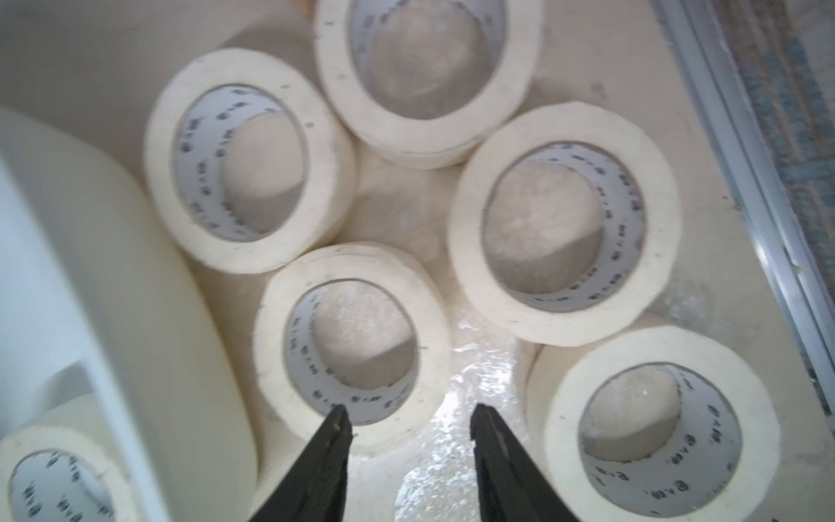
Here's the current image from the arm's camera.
The arm nudges the cream masking-tape roll at pixel (482, 37) directly toward the art tape roll at pixel (233, 85). In which image direction does the cream masking-tape roll at pixel (482, 37) move, left or right?

left

Counting pixel columns from the left edge, does the art tape roll at pixel (233, 85) sit in a lower-numbered column than the cream masking-tape roll at pixel (482, 37)?

yes

